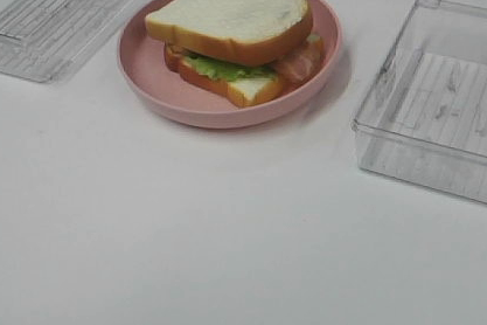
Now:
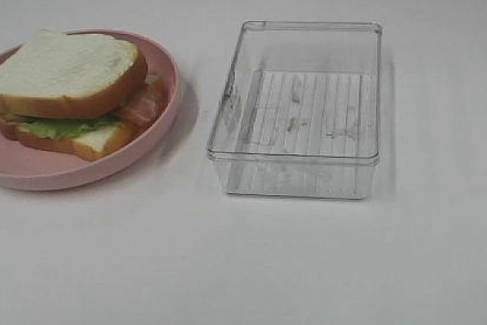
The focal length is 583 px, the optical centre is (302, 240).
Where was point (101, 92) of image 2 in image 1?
[265, 42]
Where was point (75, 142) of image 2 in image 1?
[230, 85]
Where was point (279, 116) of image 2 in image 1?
[430, 101]
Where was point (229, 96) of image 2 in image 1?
[386, 70]
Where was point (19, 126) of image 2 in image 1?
[182, 60]
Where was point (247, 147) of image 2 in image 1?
[390, 126]
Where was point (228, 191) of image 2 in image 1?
[362, 166]
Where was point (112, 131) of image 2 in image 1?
[265, 82]
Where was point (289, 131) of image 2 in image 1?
[437, 118]
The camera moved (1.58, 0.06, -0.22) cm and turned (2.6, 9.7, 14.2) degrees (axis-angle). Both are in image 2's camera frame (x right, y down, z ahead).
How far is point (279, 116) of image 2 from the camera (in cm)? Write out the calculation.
Match in image 1: (430, 101)
Lens distortion: small
Corrected for the turn = (430, 101) rotated by (-2.6, -9.7, -14.2) degrees = (296, 116)
Disparity in x = 296 − 279 = 17 px
Pixels from centre = 296 − 302 = -6 px
Depth = (focal length × move right − pixels from centre × move ahead) / disparity = (583 × 1.58 − (-6) × (-0.22)) / 17 = (921.14 − 1.32) / 17 = 919.82 / 17 = 54.1 cm
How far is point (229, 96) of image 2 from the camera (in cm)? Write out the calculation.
Match in image 1: (386, 70)
Lens distortion: small
Corrected for the turn = (386, 70) rotated by (-2.6, -9.7, -14.2) degrees = (247, 96)
Disparity in x = 247 − 229 = 18 px
Pixels from centre = 247 − 302 = -55 px
Depth = (focal length × move right − pixels from centre × move ahead) / disparity = (583 × 1.58 − (-55) × (-0.22)) / 18 = (921.14 − 12.1) / 18 = 909.04 / 18 = 50.5 cm
